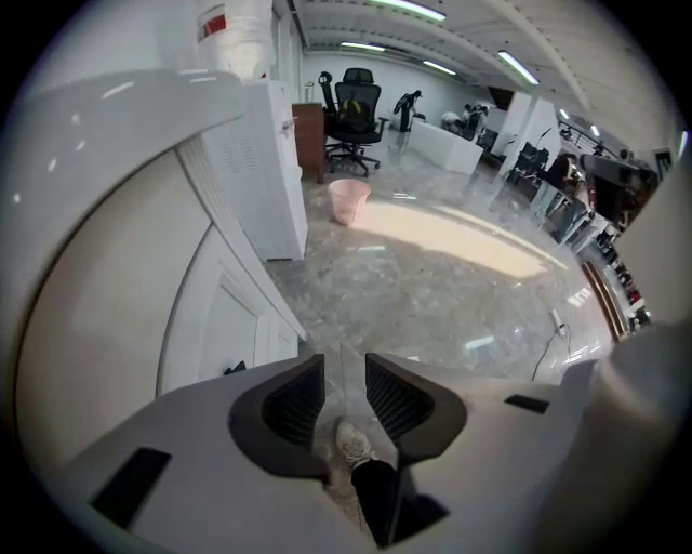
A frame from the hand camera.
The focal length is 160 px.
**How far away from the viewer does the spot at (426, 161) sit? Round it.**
About 91 inches

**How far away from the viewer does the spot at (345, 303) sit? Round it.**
About 32 inches

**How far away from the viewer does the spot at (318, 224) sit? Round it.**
About 45 inches

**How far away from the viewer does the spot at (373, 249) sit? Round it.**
About 41 inches

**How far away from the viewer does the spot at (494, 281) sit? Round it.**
About 37 inches

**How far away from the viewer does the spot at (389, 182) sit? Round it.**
About 64 inches

